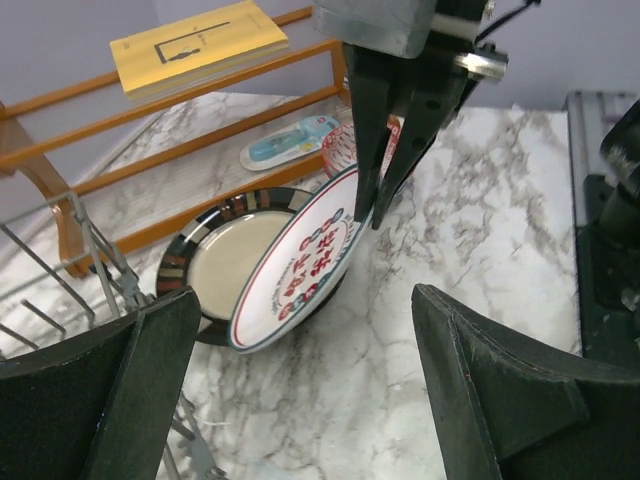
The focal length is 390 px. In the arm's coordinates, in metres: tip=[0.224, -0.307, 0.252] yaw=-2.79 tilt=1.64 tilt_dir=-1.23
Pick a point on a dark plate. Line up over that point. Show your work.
Dark plate: at (278, 199)
Where the gripper would land: (361, 465)
Gap right in the picture: about -0.080 m
Gap up in the picture: about 0.300 m
Picture right, in the arm's axes = (cos(yaw), sin(yaw)) = (cos(-2.79), sin(-2.79)) = (-0.939, -0.344)
Picture up, in the arm's axes = (-sin(yaw), cos(yaw)) = (0.344, -0.939)
Move = gap right * picture right + gap up * picture up = -0.080 * (-0.939, -0.344) + 0.300 * (0.344, -0.939) = (0.178, -0.254) m
Target = tip + move = (0.224, -0.307) + (0.178, -0.254) = (0.402, -0.561) m
Distance to move = sqrt(0.178^2 + (-0.254)^2) = 0.310 m
Already lined up (within 0.02 m)? 0.310 >= 0.02, so no
